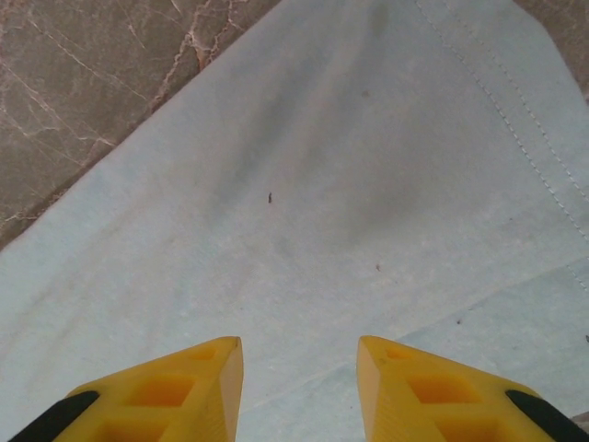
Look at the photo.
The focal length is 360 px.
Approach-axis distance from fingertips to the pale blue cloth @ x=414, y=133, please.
around 2.3 in
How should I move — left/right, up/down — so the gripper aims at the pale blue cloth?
1.6 in right / 1.7 in up
